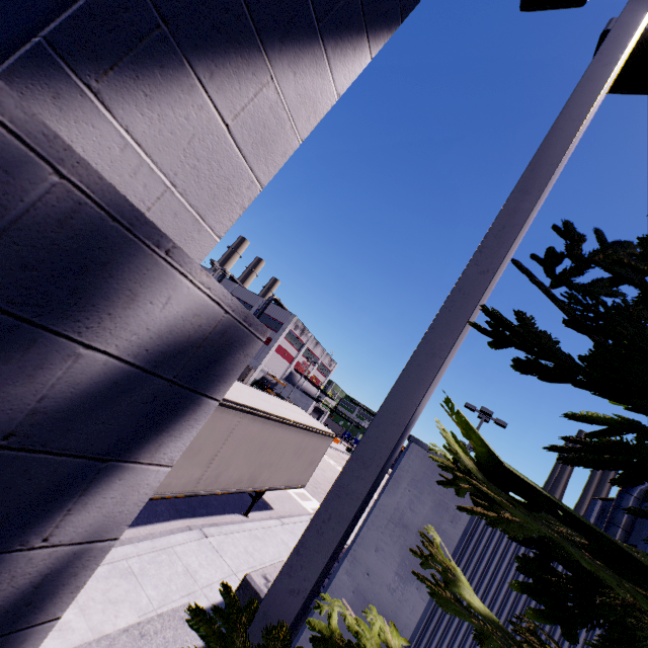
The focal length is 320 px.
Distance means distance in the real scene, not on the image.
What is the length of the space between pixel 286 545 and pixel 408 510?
9962 millimetres

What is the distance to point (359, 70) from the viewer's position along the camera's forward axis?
110 cm

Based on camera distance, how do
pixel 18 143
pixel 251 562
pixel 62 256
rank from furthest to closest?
pixel 251 562 > pixel 62 256 > pixel 18 143

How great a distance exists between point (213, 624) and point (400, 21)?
2.28 metres

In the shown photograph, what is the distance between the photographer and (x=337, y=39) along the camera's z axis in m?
0.98

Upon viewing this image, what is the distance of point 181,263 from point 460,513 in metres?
4.12

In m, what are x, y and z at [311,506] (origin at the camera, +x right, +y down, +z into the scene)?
(-0.73, 10.56, 18.72)

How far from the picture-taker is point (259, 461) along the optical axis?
11.0 metres

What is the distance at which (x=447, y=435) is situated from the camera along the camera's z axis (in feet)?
6.15

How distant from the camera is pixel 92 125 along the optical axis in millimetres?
626

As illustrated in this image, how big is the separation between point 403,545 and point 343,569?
0.75 meters

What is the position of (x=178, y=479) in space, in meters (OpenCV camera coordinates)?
(-3.69, 3.95, 8.23)

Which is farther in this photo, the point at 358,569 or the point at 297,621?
the point at 358,569

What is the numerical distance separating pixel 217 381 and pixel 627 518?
22.6 metres

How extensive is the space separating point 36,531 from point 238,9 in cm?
121

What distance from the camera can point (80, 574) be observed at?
2.60 ft

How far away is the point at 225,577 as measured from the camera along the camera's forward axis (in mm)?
7996

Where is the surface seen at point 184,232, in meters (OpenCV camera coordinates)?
(-0.37, -0.24, 0.86)

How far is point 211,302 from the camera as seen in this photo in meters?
0.77

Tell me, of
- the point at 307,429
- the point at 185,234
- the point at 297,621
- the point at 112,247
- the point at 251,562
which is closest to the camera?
the point at 112,247

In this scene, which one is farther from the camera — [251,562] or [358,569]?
[251,562]

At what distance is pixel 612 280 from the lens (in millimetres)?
1036

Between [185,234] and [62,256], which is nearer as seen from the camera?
[62,256]
